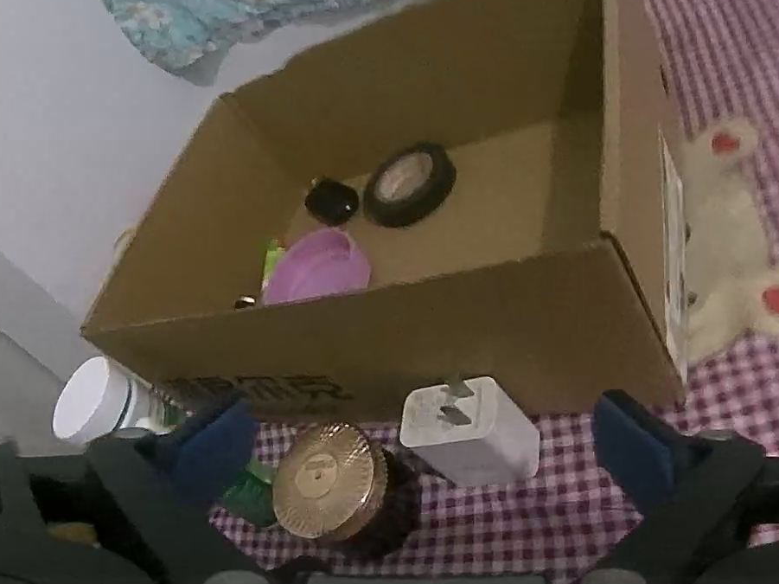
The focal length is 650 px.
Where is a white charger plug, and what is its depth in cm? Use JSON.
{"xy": [469, 434], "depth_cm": 24.1}
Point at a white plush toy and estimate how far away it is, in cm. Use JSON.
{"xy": [733, 253], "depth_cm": 27.9}
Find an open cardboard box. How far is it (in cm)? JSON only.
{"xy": [396, 339], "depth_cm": 24.7}
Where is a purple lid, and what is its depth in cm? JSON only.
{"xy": [317, 266], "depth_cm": 41.7}
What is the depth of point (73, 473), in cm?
7.6
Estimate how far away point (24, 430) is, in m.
1.04
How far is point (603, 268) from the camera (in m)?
0.19
